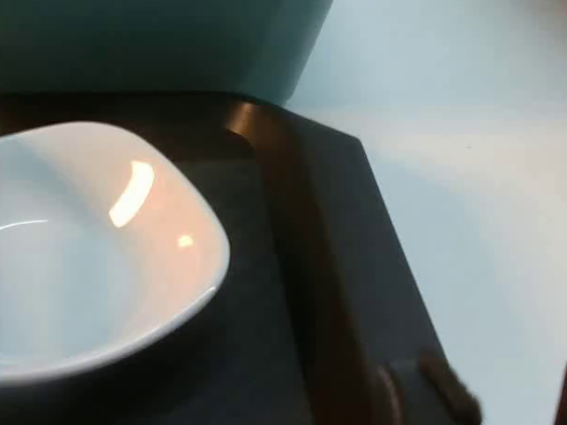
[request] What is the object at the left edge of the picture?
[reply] A glossy white bowl
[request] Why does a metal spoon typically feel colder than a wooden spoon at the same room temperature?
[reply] Metal conducts heat away from the hand more quickly than wood does.
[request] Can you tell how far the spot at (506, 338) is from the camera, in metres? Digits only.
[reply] 0.322
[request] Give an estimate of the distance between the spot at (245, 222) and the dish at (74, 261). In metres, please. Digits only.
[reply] 0.074
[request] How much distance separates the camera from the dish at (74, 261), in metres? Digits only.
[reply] 0.316
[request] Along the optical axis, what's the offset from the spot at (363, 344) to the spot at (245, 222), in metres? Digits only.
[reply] 0.087
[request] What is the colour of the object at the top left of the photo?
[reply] Dark green or teal
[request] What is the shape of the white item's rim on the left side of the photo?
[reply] The rim is a square-like shape with rounded corners.
